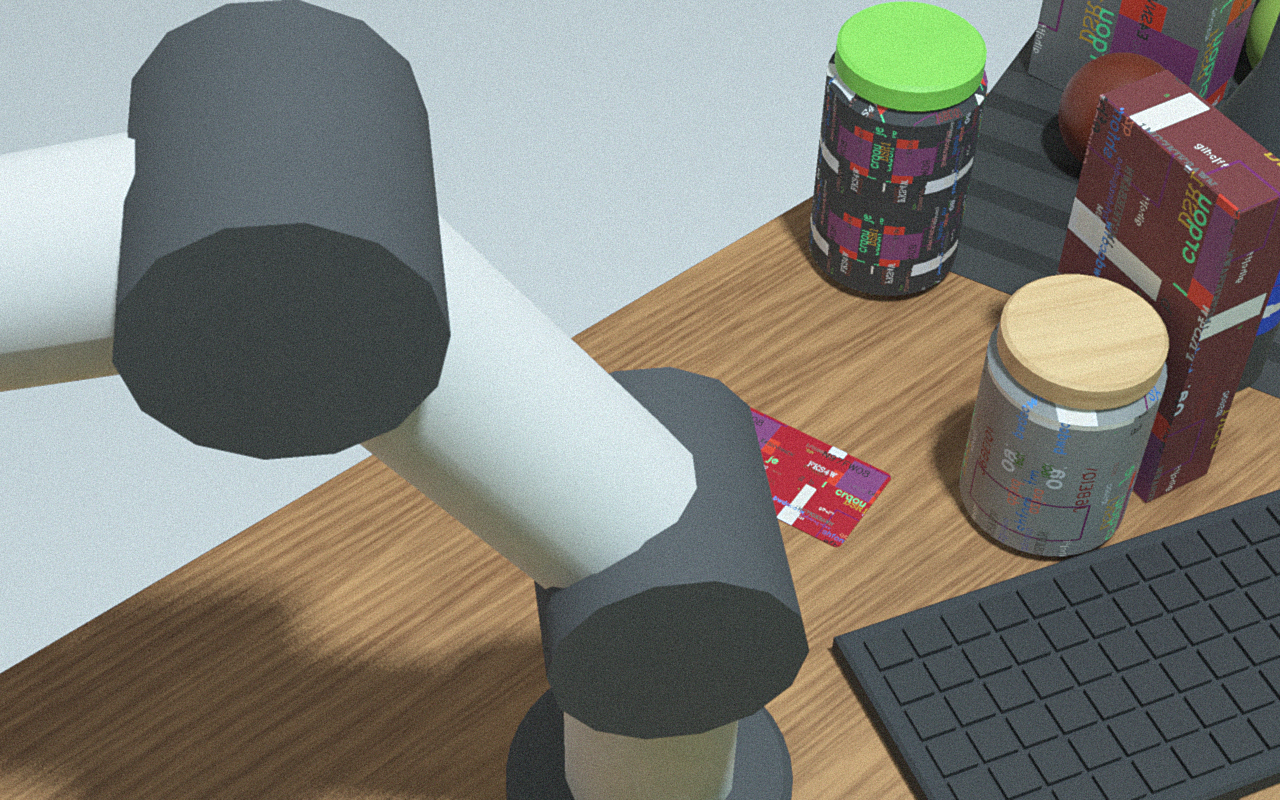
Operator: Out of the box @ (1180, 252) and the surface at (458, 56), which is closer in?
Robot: The box @ (1180, 252) is nearer.
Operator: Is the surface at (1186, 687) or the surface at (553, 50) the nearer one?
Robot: The surface at (1186, 687) sits closer.
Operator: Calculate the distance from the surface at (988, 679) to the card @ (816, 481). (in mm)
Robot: They're about 139 mm apart.
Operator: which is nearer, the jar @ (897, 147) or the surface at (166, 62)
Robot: I'd say the surface at (166, 62).
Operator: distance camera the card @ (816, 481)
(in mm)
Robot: The camera is 913 mm from the card @ (816, 481).
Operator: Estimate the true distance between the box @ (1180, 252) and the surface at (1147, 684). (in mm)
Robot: roughly 185 mm
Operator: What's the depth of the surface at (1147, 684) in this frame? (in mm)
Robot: About 816 mm from the camera.
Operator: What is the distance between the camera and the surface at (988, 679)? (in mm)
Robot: Its depth is about 820 mm.
